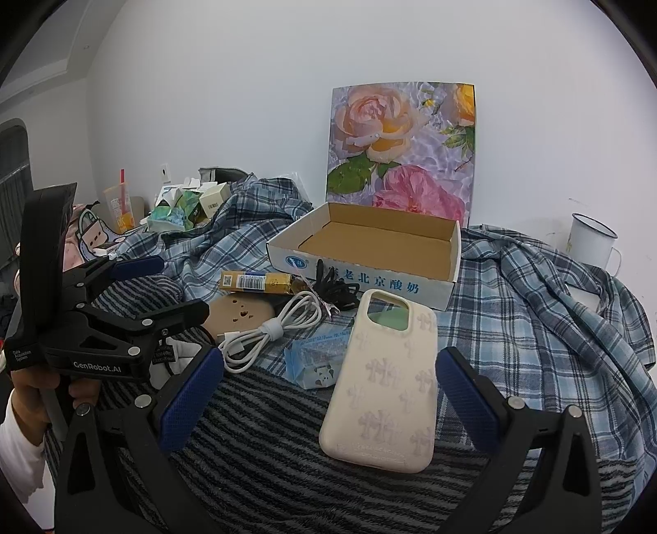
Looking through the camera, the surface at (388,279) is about 27 centimetres away.
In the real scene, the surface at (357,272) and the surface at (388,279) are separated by 4 centimetres, point to point.
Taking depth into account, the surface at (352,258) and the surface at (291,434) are 26 centimetres apart.
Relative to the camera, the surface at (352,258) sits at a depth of 36 centimetres.
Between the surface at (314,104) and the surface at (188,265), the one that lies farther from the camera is the surface at (314,104).
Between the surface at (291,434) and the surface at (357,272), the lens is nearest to the surface at (291,434).
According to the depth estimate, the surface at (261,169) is 65 centimetres from the camera.
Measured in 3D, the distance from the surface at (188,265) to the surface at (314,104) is 44 centimetres.
